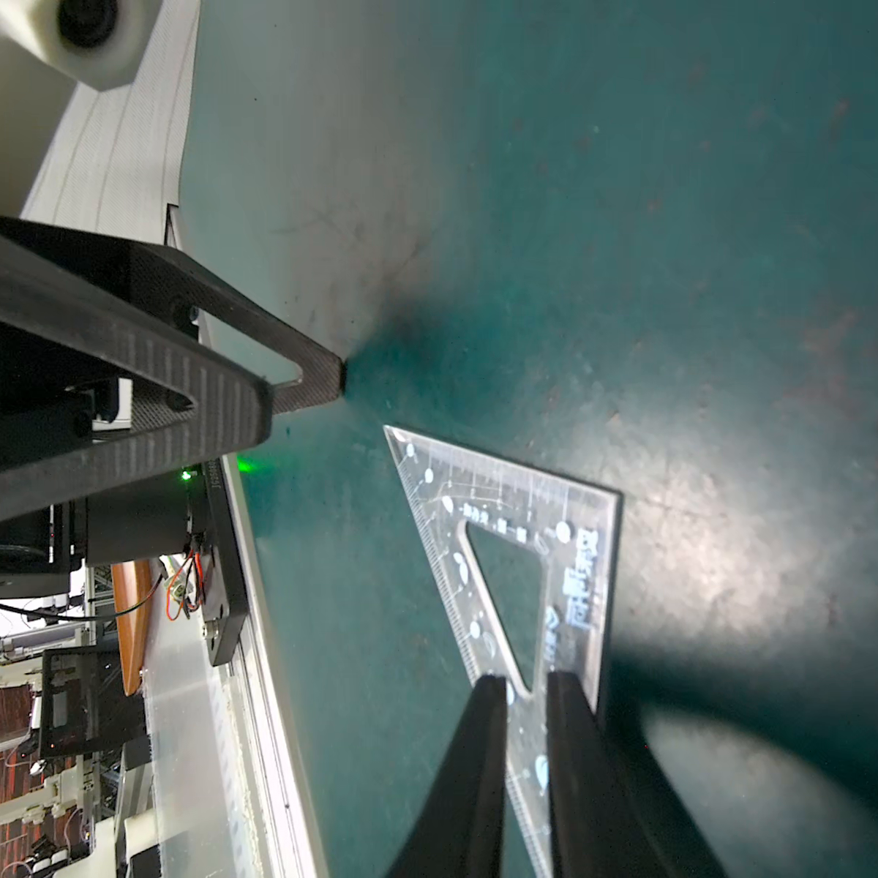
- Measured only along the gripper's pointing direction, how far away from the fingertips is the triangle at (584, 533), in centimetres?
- 1.7 cm.
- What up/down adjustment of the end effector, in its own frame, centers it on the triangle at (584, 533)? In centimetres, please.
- Up by 2.7 cm.
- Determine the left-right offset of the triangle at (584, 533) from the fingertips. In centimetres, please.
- Right by 1.4 cm.
